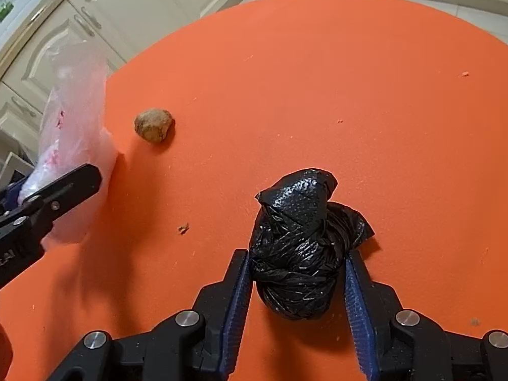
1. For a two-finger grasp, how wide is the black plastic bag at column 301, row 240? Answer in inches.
about 1.5 in
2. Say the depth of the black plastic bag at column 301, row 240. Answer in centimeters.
about 11.4 cm
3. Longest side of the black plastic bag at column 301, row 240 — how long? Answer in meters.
about 0.056 m
